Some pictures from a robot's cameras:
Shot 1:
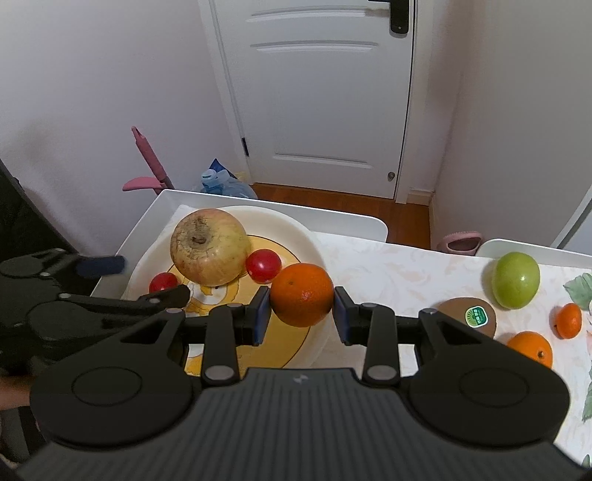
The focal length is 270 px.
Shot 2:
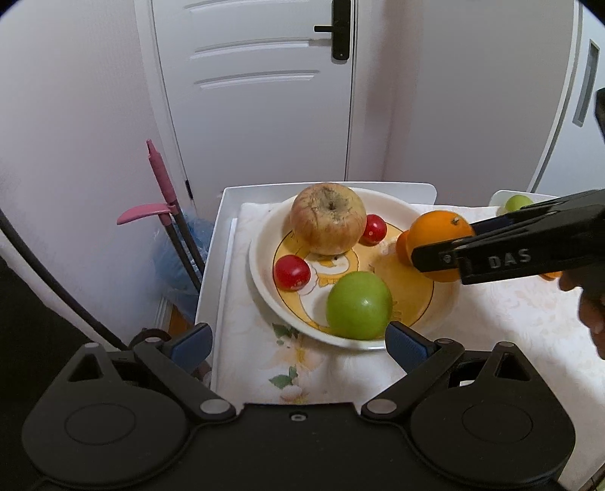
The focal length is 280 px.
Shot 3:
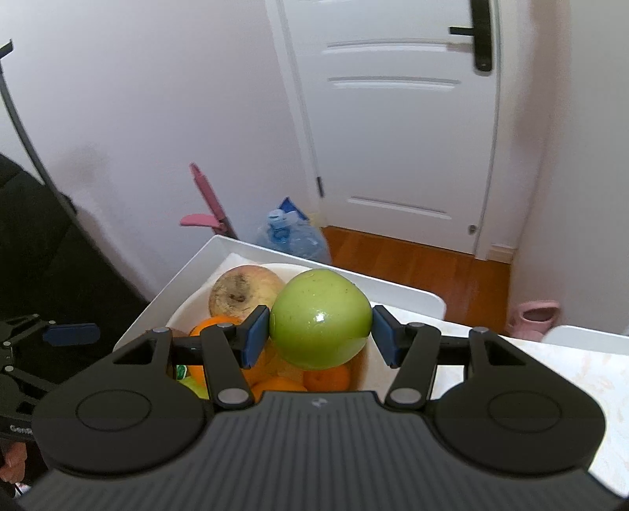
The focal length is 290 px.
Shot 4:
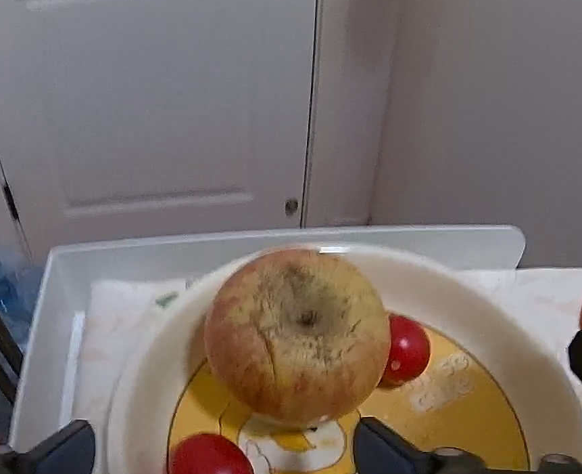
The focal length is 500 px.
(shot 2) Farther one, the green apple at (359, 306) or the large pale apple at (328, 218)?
The large pale apple.
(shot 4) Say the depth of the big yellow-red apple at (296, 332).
6.9 in.
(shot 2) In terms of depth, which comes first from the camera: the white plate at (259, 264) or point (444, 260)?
Point (444, 260).
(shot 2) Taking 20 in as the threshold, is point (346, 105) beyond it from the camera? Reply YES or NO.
YES.
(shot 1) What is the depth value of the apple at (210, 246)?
8.9 in.
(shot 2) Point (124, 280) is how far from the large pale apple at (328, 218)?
32.2 in.
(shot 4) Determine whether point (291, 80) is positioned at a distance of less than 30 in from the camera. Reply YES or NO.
NO.
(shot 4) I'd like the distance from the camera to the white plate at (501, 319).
9.3 in.
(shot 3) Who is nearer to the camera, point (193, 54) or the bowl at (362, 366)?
The bowl at (362, 366).
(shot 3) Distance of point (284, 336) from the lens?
4.8 in.
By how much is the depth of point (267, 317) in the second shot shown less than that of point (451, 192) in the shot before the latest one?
33.5 in.
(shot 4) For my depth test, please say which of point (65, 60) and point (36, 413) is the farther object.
Point (65, 60).
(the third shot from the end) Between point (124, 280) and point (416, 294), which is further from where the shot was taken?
Point (124, 280).
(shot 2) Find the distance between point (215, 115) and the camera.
40.5 in.
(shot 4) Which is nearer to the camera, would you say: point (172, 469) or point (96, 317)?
Point (172, 469).
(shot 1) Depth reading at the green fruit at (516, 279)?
7.6 in.
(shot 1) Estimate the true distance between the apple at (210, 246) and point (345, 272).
5.1 in.
